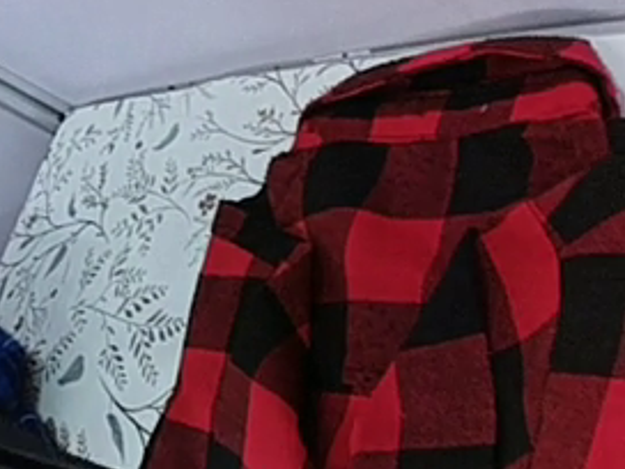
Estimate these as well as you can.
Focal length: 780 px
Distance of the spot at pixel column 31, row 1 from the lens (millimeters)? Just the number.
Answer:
505
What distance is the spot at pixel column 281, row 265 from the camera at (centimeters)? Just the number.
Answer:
34.4
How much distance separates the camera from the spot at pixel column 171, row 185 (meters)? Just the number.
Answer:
0.488
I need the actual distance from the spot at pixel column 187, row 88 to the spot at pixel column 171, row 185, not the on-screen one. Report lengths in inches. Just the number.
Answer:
3.2
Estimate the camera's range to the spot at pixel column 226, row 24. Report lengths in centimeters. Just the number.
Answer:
44.8
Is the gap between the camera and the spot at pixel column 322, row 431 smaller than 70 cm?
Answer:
yes
